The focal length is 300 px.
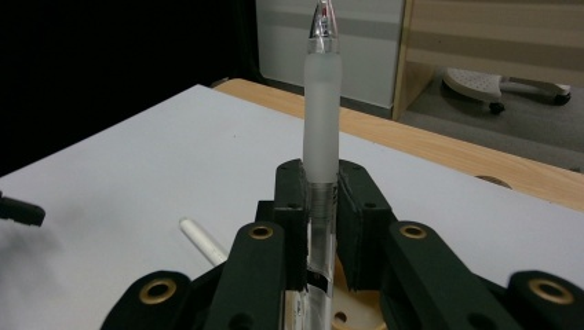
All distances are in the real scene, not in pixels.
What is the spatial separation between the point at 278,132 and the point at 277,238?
398 millimetres

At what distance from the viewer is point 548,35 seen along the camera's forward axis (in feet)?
3.48

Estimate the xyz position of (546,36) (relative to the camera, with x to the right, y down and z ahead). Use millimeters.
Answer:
(913, -461, 1066)

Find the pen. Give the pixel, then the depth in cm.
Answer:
(321, 103), 9.5 cm

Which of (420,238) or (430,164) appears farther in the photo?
(430,164)

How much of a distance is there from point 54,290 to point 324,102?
33.2cm

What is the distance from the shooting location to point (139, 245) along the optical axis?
1.035ft

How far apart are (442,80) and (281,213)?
6.824 ft

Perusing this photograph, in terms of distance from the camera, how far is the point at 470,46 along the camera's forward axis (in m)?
1.21

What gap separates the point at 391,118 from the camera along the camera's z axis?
5.116ft

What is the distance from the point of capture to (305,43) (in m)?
1.57

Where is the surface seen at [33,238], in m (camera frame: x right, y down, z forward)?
(-0.292, 0.084, 0.337)

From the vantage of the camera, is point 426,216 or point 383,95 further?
point 383,95

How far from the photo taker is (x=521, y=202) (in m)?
0.31

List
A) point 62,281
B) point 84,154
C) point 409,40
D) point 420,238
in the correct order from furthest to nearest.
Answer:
point 409,40 → point 84,154 → point 62,281 → point 420,238

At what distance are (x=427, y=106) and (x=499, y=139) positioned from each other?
0.40m

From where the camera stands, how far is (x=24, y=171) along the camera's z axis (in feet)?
1.46

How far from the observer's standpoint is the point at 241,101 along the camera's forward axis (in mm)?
555
